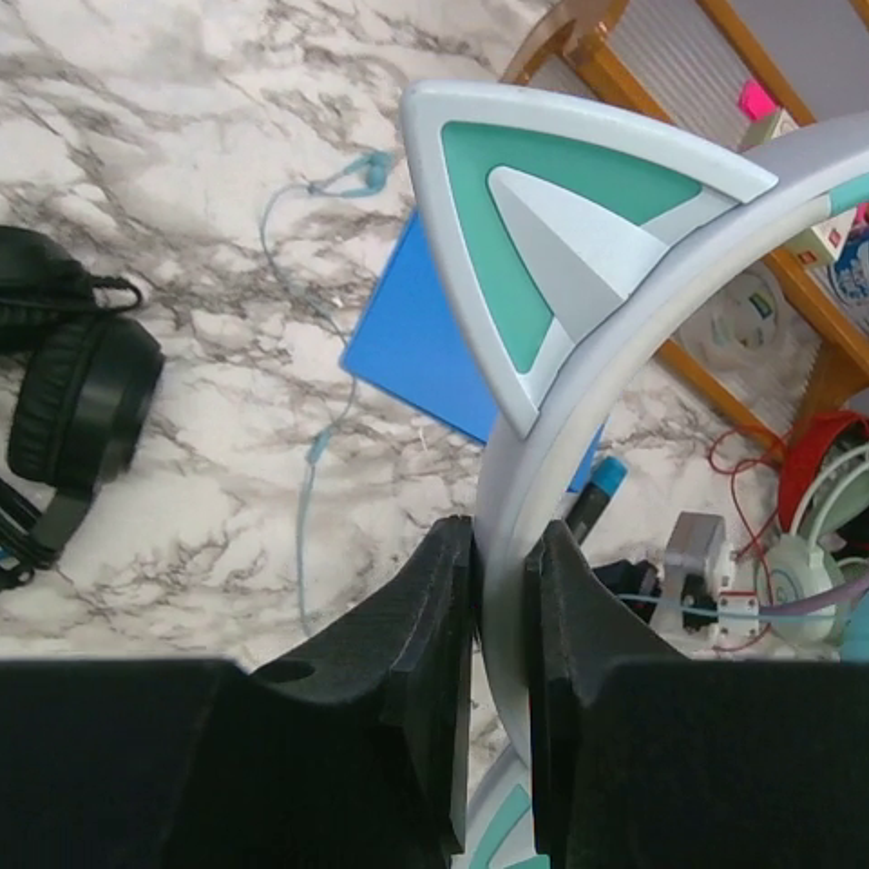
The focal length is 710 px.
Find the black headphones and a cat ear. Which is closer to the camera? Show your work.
Black headphones: at (22, 294), depth ≈ 33.9 cm
Cat ear: at (554, 198), depth ≈ 10.4 cm
Compare the depths: 10.4 < 33.9
Closer to the camera: cat ear
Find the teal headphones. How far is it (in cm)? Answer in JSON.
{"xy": [587, 221], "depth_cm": 10.5}
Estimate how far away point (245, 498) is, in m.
0.479
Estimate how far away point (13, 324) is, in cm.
33.6
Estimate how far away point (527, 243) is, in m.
0.106
